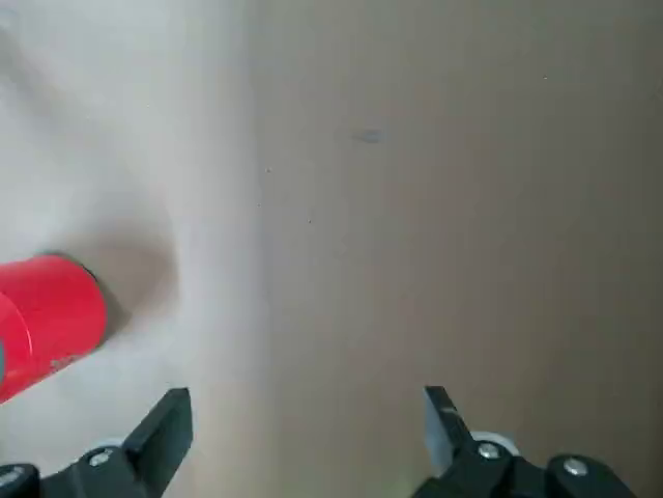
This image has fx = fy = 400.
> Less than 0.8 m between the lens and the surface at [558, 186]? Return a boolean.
True
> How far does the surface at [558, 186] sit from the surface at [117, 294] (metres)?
0.728 m.
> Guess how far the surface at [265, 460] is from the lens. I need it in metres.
0.694 m.
